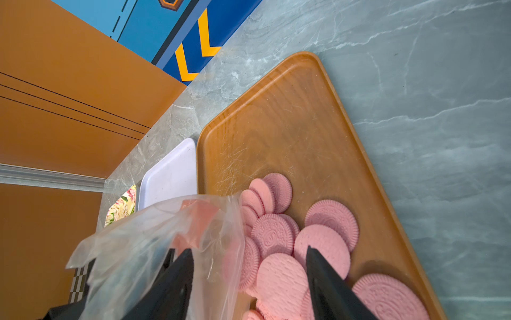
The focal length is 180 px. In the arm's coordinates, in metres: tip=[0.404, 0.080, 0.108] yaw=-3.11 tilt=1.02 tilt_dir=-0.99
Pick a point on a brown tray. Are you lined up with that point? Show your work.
Brown tray: at (284, 130)
Going straight down, the gripper lands at: (316, 246)
Offset right in the picture ≈ -0.023 m
Offset up in the picture ≈ 0.116 m
Picture right, in the arm's axes = (cos(yaw), sin(yaw)) = (cos(-3.11), sin(-3.11)) = (-1.000, -0.032)
Picture up, in the arm's axes = (-sin(yaw), cos(yaw)) = (0.032, -1.000)
Move = offset right * picture right + offset up * picture up = -0.023 * (-1.000, -0.032) + 0.116 * (0.032, -1.000) = (0.027, -0.115) m
Goal = tip + move = (0.404, 0.080) + (0.027, -0.115) = (0.431, -0.035) m
Distance to move = sqrt(0.027^2 + (-0.115)^2) = 0.118 m
Lined up (within 0.02 m)? 0.118 >= 0.02, so no
